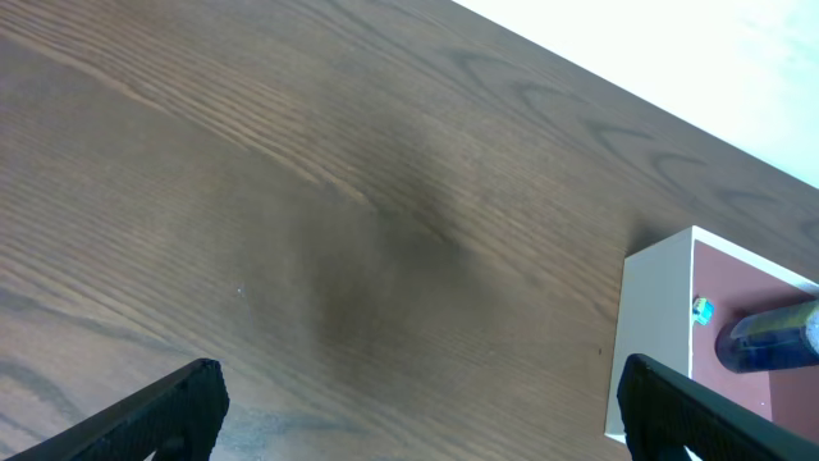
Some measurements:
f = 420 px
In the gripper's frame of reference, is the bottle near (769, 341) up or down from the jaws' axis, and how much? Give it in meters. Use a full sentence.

The TCP, moving up or down in the end effector's frame to center on the bottle near (769, 341), needs to go 0.180 meters down.

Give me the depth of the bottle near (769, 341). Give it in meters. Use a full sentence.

From the viewpoint of this photo, the bottle near (769, 341) is 0.370 meters away.

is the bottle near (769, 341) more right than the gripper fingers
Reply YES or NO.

YES.

